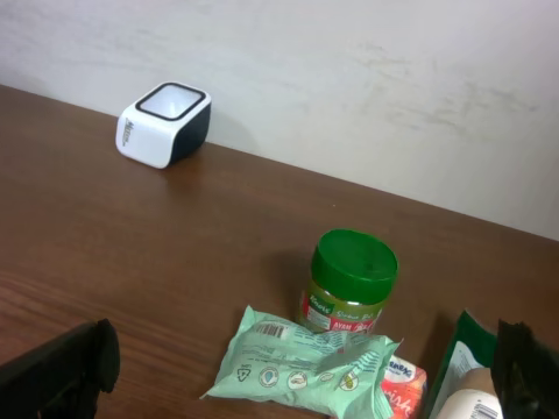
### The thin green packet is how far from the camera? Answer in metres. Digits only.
0.244

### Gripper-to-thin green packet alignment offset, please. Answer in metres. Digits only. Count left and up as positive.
-0.003, -0.125

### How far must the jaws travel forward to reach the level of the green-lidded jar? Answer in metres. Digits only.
0.168

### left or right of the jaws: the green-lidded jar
right

